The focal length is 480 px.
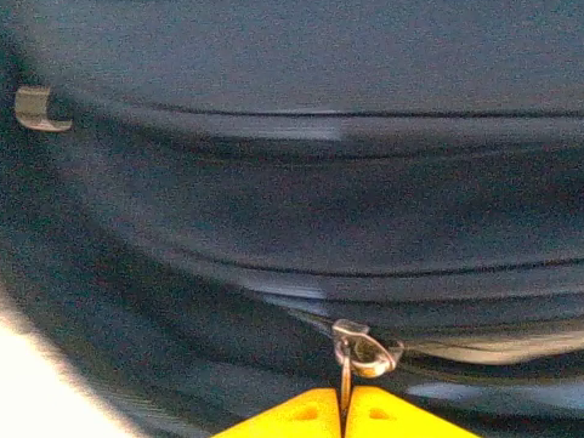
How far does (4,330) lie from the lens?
0.590ft

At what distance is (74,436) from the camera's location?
173 mm

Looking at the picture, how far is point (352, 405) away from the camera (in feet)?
0.263

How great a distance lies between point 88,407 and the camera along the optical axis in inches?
6.82

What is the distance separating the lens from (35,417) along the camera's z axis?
176 millimetres

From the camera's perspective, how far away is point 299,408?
8.1cm

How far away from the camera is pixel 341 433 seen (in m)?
0.072

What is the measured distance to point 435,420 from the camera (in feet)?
0.239

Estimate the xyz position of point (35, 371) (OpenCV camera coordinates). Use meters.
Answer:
(-0.094, 0.056, 0.177)

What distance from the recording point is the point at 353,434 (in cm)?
7.0
